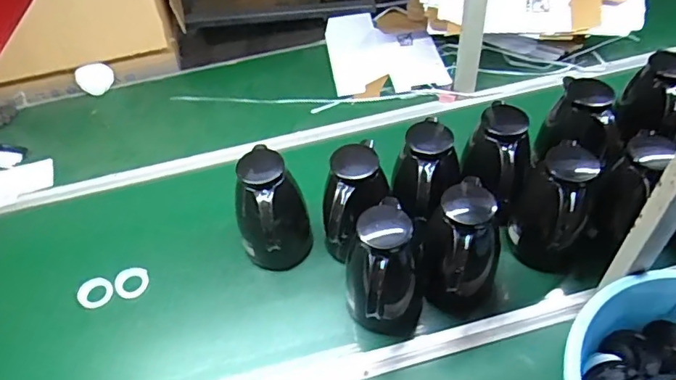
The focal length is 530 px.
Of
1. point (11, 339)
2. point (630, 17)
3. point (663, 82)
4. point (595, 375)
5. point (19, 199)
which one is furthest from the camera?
point (630, 17)

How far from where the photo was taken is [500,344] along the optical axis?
34.03 inches

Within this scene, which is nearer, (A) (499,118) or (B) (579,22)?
(A) (499,118)

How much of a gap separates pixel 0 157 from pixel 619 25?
4.817 feet

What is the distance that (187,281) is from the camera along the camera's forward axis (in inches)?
39.00

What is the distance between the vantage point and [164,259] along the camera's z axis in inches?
39.85

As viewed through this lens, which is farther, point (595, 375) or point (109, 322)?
point (109, 322)

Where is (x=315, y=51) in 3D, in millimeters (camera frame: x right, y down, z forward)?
(-61, -371, 1422)

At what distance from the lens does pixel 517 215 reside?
945 mm

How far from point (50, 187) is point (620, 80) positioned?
1336 millimetres

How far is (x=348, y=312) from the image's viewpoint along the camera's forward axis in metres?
0.901

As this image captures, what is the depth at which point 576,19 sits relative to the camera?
123.2 centimetres

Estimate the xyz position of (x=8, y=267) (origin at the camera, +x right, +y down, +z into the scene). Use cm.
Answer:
(-58.4, 13.7, 94.5)

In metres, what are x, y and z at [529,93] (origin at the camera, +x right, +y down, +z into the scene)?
(0.455, -0.229, 1.270)

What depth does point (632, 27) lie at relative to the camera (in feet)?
4.297

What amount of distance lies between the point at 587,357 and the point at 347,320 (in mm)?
373

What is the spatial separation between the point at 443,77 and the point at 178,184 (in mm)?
750

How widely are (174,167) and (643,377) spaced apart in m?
0.943

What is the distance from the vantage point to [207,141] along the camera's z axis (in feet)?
4.467

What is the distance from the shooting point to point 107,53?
52.78 inches

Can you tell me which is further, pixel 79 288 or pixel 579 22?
pixel 579 22

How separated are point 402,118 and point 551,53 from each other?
0.456 m

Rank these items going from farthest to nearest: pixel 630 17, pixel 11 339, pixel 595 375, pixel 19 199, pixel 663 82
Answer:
pixel 630 17, pixel 19 199, pixel 663 82, pixel 11 339, pixel 595 375
